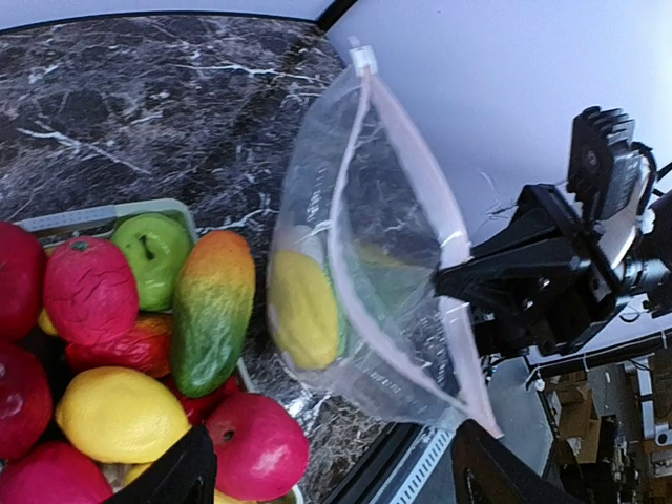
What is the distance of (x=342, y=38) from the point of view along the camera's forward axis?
77.1 cm

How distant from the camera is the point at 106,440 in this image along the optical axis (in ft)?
0.526

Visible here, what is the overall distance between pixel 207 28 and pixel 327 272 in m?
0.529

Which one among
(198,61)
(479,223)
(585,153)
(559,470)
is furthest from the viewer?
(559,470)

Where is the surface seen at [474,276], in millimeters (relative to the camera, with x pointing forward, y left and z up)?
(181, -78, -12)

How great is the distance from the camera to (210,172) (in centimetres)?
41.5

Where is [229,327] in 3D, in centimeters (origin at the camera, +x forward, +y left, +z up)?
(22.8, 6.4, -4.8)

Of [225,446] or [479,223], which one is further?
[479,223]

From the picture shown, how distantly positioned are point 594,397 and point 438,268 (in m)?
3.936

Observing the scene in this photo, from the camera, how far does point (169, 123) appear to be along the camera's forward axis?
1.308ft

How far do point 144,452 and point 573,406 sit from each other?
11.921ft

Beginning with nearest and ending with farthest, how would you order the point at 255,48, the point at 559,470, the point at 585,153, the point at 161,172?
the point at 585,153 → the point at 161,172 → the point at 255,48 → the point at 559,470

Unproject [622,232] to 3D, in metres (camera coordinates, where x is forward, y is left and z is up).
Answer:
(0.147, -0.157, 0.011)

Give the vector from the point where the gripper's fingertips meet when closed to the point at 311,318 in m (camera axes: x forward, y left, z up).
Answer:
(0.104, 0.011, 0.018)

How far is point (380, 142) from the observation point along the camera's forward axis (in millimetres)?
164

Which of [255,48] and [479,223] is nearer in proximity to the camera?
[255,48]

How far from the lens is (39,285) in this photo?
17.1cm

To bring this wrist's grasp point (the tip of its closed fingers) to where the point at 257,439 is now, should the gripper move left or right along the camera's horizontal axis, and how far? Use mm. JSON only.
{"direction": "left", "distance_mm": 45}

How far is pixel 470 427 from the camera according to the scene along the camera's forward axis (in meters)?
0.084

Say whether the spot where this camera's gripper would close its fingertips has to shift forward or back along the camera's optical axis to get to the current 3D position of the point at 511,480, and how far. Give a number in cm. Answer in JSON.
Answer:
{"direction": "back", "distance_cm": 3.4}

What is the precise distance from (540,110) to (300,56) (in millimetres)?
478

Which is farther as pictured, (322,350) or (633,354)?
(633,354)

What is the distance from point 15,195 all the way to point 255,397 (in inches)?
11.82

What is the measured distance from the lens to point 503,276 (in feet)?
0.582

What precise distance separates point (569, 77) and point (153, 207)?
0.709 meters

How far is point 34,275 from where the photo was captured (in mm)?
167

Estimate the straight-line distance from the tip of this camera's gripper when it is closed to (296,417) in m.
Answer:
0.313
